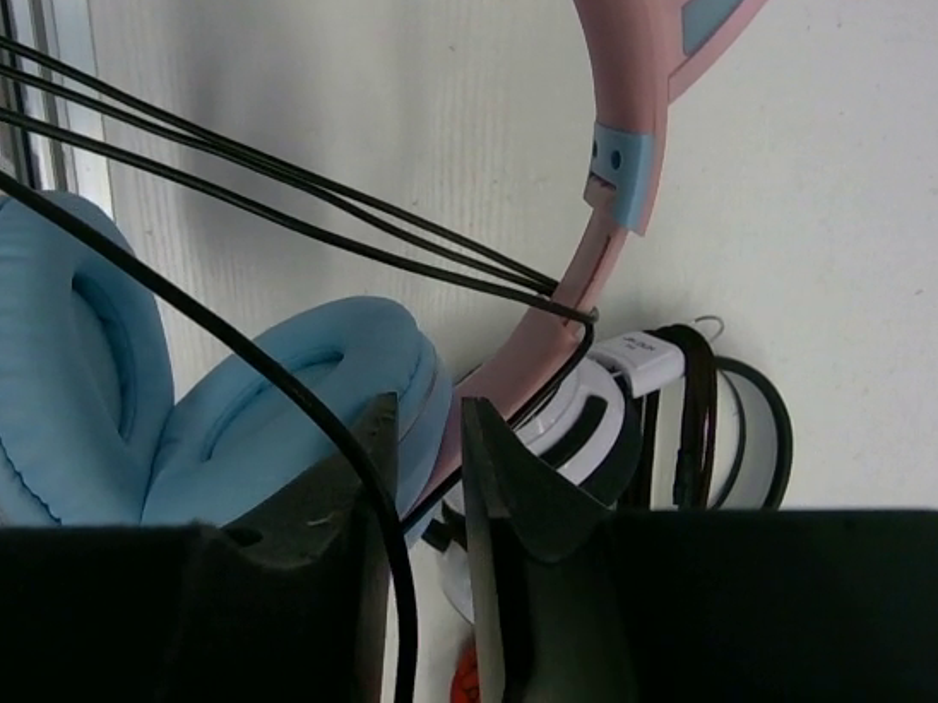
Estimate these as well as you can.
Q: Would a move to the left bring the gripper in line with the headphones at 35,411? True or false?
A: true
